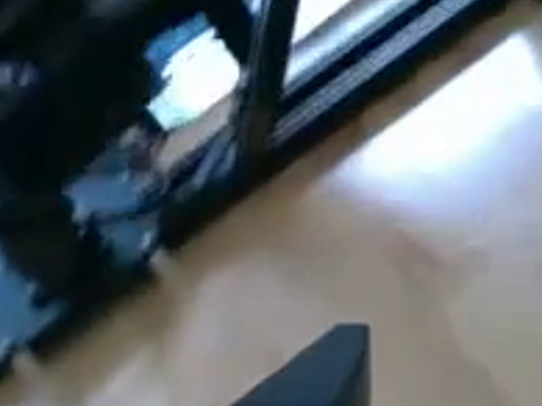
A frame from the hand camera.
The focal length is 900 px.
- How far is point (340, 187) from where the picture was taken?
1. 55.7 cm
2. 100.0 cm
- 1
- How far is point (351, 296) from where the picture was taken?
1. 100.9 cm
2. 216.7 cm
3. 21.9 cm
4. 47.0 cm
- 4
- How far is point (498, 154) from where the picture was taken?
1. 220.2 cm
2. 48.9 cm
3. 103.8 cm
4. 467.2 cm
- 2
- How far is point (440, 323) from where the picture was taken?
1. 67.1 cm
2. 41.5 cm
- 2
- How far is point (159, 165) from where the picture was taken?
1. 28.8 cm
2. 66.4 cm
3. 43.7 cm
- 2
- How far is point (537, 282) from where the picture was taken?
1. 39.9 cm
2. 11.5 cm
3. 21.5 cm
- 1
